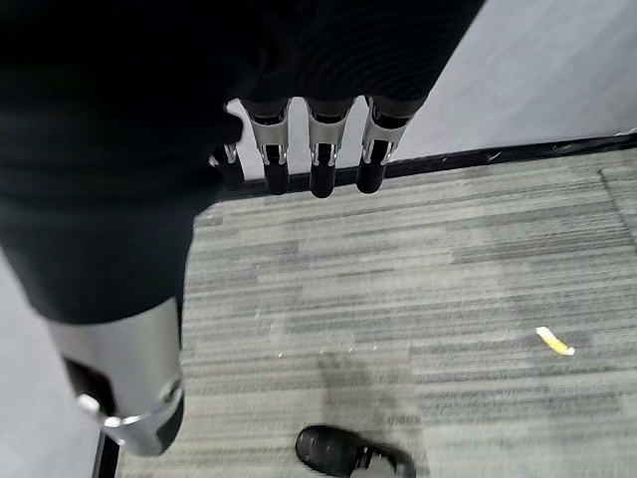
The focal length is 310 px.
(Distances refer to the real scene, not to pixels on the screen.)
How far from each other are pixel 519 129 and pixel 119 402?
808 mm

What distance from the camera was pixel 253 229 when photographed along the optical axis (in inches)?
29.10

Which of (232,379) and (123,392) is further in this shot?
(232,379)

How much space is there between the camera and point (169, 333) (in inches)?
2.98

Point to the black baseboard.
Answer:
[518,155]

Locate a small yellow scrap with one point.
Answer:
(554, 343)

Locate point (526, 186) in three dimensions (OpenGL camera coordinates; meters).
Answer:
(0.473, 0.144, -0.668)

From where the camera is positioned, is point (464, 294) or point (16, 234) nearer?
point (16, 234)

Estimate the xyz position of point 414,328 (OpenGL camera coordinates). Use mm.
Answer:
(207, -136, -583)

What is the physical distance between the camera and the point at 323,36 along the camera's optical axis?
68mm

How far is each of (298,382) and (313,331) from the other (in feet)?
0.319

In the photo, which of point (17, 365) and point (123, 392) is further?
point (17, 365)

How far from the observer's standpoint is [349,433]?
20.67 inches

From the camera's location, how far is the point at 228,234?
74.5 cm

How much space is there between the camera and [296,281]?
2.178ft

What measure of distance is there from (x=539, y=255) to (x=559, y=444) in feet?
1.053

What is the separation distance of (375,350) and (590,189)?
553mm

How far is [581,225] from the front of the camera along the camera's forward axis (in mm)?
614

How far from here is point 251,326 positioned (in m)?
0.639
